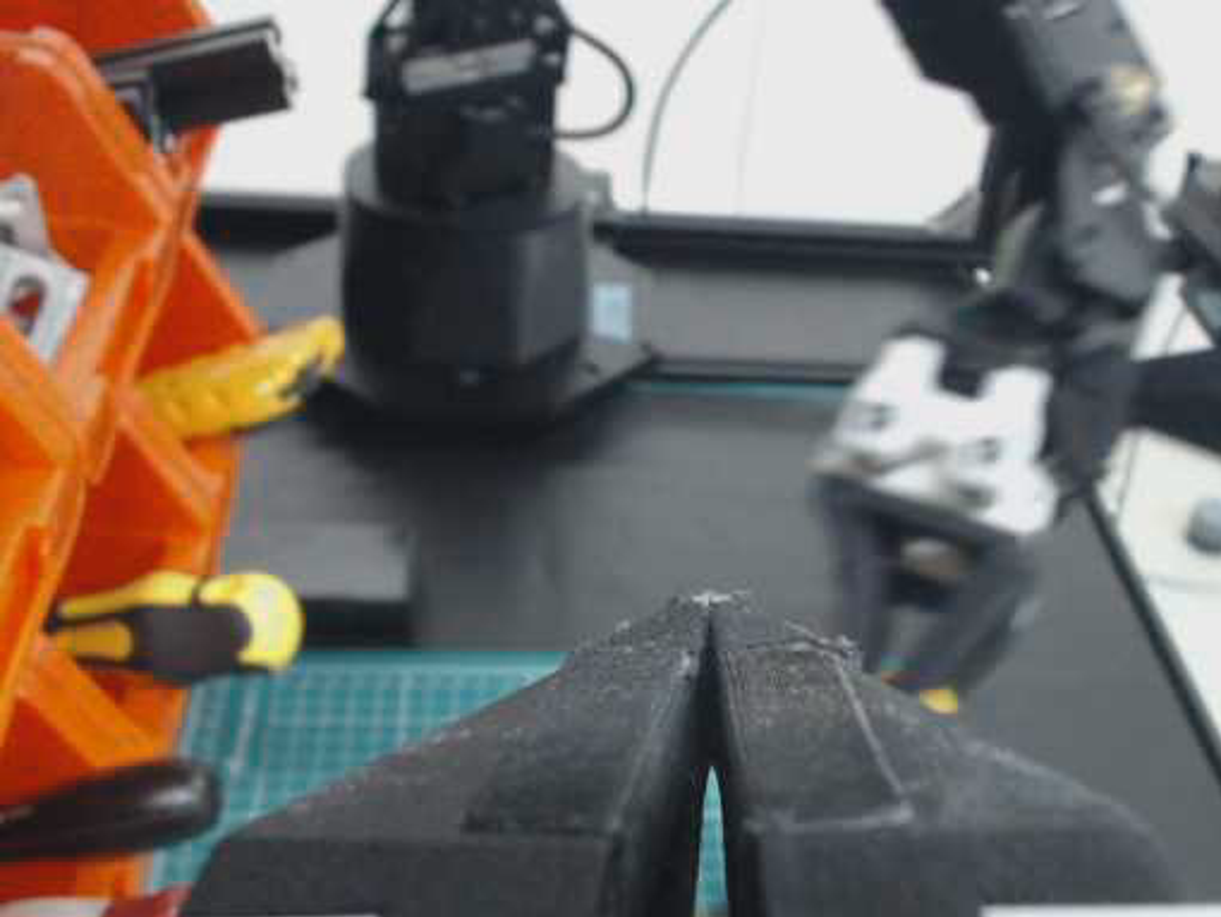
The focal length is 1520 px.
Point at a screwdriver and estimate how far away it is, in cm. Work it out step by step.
Position in the image: (140, 808)
Edges: (98, 777), (117, 853)
Size in pixels = sqrt((117 - 98)**2 + (853 - 777)**2) = 78 px
Real size ~ 1.8 cm
Distance from the camera = focal length * real size / size in pixels = 1520 * 1.8 / 78 = 35.1 cm
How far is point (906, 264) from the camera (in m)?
0.911
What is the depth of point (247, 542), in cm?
61.0
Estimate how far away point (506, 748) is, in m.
0.075
